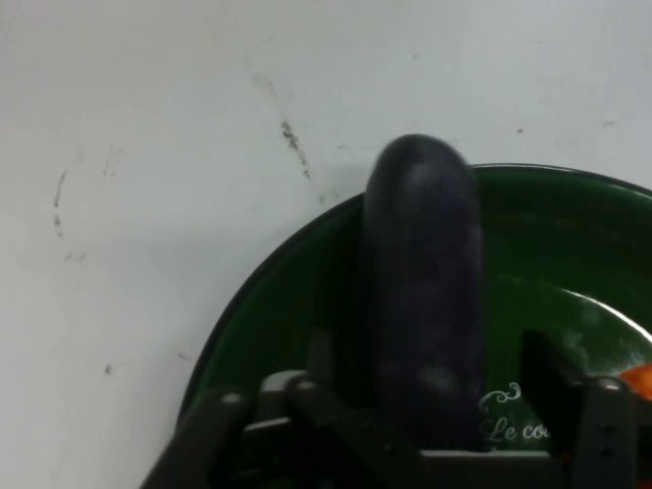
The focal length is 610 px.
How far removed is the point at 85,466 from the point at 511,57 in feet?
0.885

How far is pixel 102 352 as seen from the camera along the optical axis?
0.832 feet

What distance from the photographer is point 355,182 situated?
0.936 ft

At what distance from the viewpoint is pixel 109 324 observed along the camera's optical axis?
260mm

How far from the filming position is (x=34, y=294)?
0.890 feet

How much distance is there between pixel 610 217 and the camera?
0.229 meters

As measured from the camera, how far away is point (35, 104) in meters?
0.333

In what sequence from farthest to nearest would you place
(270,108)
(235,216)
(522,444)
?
1. (270,108)
2. (235,216)
3. (522,444)

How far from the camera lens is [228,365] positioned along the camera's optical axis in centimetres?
22.2

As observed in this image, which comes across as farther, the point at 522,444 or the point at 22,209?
the point at 22,209

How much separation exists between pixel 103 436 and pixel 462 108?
216 millimetres

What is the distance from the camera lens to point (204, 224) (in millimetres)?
281

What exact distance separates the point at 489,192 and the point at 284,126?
11.6 centimetres

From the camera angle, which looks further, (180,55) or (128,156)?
(180,55)

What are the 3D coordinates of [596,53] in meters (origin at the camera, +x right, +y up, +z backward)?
(0.135, 0.096, -0.312)

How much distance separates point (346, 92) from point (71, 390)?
0.189m

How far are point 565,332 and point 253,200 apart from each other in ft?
0.476

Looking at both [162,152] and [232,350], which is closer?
[232,350]

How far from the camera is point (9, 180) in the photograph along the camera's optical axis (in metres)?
0.306

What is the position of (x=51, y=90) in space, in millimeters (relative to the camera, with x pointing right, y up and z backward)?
(-149, 83, -337)

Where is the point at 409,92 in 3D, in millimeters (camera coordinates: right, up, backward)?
(42, 77, -311)

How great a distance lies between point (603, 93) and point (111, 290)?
24.6 centimetres

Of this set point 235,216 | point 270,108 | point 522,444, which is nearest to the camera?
point 522,444
